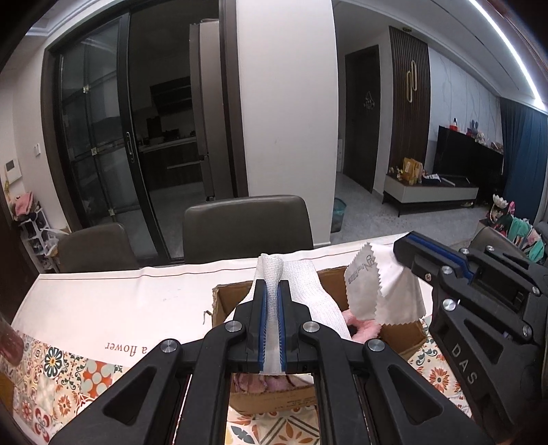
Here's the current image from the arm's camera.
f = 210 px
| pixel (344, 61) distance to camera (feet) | 7.8 |
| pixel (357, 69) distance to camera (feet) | 7.1 |
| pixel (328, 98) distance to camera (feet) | 3.4 |
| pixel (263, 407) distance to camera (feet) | 0.6 |
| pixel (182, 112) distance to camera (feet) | 8.8 |
